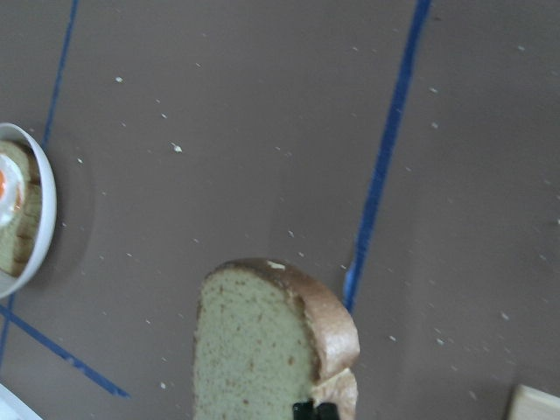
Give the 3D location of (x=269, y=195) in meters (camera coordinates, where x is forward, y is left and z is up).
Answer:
(0.326, 0.009, 0.011)

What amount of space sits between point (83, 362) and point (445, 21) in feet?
1.48

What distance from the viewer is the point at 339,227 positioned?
29.6 centimetres

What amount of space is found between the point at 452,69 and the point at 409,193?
0.09 m

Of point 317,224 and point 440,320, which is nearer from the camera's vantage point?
point 440,320

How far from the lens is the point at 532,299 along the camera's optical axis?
9.29 inches

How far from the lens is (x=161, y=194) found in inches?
15.07

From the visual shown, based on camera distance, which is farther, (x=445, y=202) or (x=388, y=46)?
(x=388, y=46)

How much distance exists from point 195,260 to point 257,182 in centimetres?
9.2

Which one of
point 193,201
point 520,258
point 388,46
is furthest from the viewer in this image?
point 193,201

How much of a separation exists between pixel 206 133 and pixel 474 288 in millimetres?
247

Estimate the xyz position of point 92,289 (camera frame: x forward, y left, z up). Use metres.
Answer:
(0.420, 0.196, -0.084)

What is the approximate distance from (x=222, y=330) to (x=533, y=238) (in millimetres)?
188

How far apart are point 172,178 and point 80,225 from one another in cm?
13.7

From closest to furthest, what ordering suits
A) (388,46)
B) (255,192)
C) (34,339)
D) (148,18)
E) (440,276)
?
(440,276), (388,46), (255,192), (148,18), (34,339)

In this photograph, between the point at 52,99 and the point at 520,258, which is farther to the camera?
the point at 52,99

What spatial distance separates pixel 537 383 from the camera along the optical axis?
231 mm

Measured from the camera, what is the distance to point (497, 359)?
242 millimetres

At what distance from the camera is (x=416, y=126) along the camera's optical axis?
0.28 meters

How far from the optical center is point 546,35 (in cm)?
24.2

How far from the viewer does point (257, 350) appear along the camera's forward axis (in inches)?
6.60

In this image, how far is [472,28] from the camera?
262 millimetres

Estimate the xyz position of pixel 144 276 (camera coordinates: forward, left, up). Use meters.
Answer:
(0.386, 0.130, -0.064)
